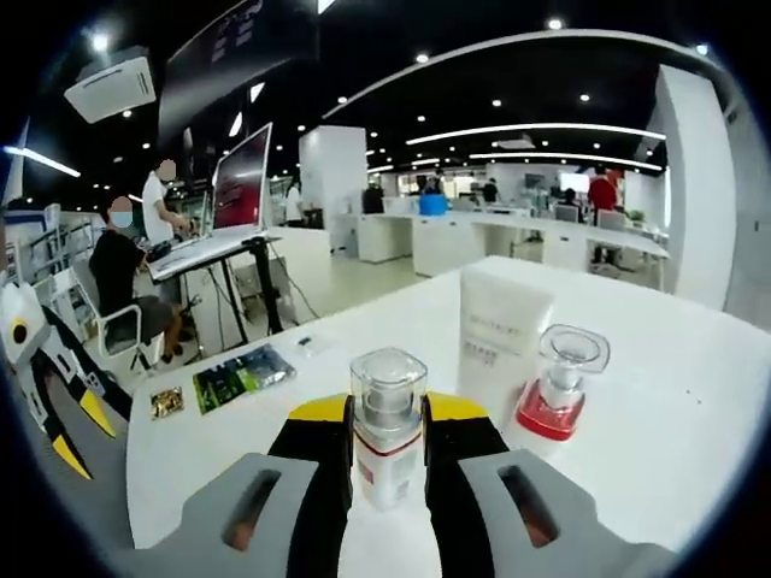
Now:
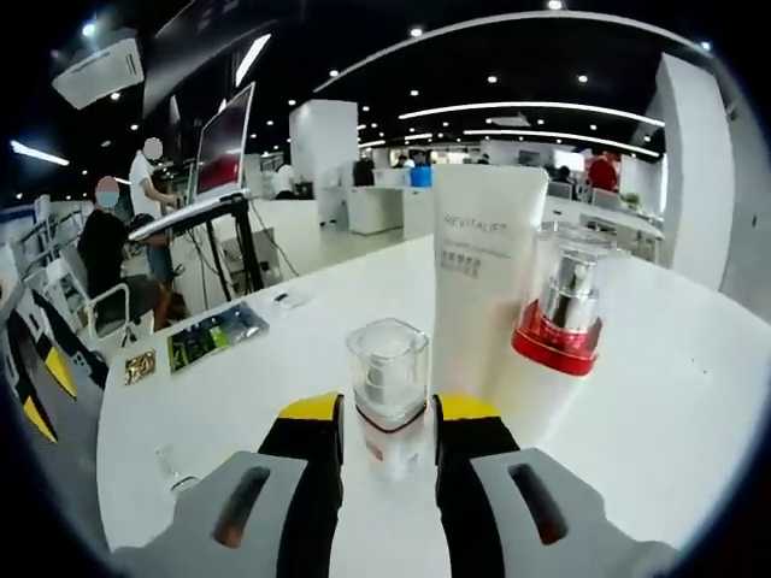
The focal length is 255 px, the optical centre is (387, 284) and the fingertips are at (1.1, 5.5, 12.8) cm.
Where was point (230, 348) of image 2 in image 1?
[259, 392]
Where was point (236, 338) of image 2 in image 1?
[265, 383]
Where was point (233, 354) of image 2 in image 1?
[262, 398]
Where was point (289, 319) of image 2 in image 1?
[314, 365]
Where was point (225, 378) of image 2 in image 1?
[258, 421]
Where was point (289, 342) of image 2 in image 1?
[316, 388]
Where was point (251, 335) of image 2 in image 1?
[279, 380]
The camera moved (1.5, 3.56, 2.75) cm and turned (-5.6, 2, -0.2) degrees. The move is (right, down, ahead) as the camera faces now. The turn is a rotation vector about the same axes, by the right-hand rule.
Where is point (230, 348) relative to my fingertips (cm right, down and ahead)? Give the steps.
Match in image 1: (259, 392)
Lens distortion: too large to triangulate
Estimated depth ≈ 27.5 cm
Right of the camera ≈ -20.2 cm
Down from the camera ≈ 8.2 cm
Offset = (right, down, depth) - fingertips = (-20.2, 8.2, 27.5) - (1.1, 5.5, 12.8) = (-21.3, 2.7, 14.7) cm
If I closed now, would that point be between the fingertips? no
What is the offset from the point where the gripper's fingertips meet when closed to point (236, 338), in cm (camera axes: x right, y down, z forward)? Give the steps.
Match in image 1: (265, 383)
Lens distortion: too large to triangulate
Estimated depth ≈ 29.0 cm
Right of the camera ≈ -20.1 cm
Down from the camera ≈ 7.2 cm
Offset = (right, down, depth) - fingertips = (-20.1, 7.2, 29.0) - (1.1, 5.5, 12.8) = (-21.2, 1.7, 16.2) cm
If I closed now, would that point be between the fingertips? no
